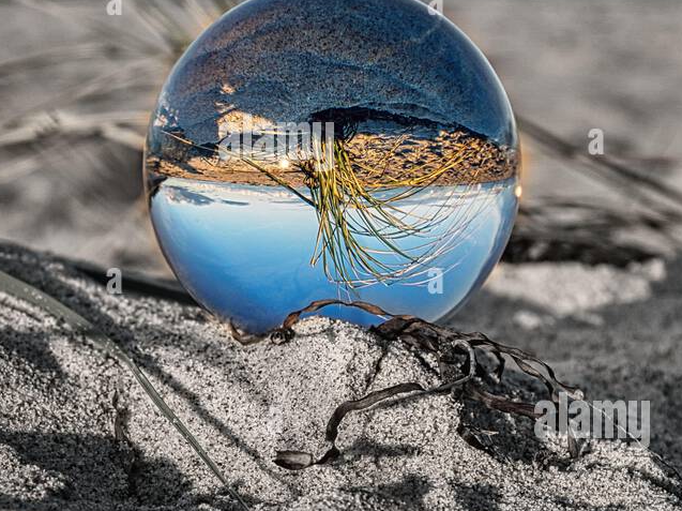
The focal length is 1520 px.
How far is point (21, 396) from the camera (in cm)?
30.3
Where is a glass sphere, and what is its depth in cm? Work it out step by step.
Pixel: (331, 159)
Opposite edges: (147, 170), (517, 148)
Size in pixels = √((517 - 147)² + (170 - 148)²) = 371 px
Physical size ≈ 7.7 cm
Depth = focal length · physical size / size in pixels = 1520 · 7.7 / 371 = 31.5 cm
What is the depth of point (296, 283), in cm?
31.6
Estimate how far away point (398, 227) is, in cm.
31.1
